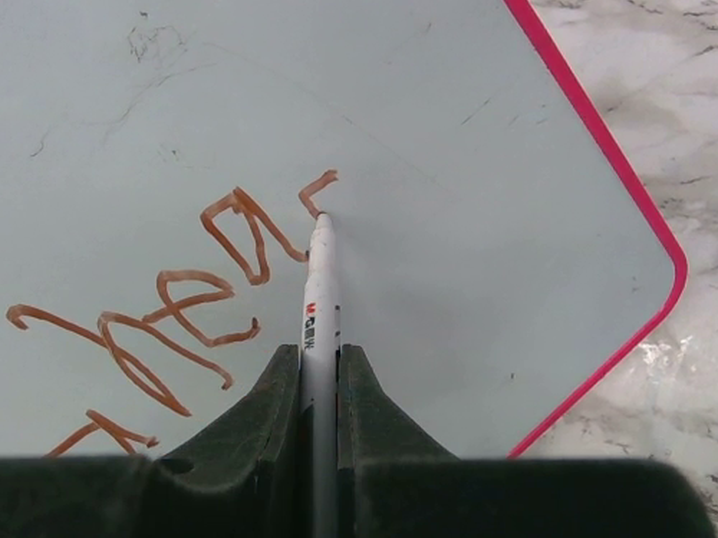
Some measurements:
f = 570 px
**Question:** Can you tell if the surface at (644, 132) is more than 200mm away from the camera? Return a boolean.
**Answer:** true

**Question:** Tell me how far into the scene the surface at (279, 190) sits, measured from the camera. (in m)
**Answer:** 0.172m

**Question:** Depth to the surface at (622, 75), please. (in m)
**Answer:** 0.300m

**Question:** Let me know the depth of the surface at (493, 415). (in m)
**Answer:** 0.251m

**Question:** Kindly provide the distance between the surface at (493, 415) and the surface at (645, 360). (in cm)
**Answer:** 8.6cm

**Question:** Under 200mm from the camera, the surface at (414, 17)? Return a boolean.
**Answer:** true

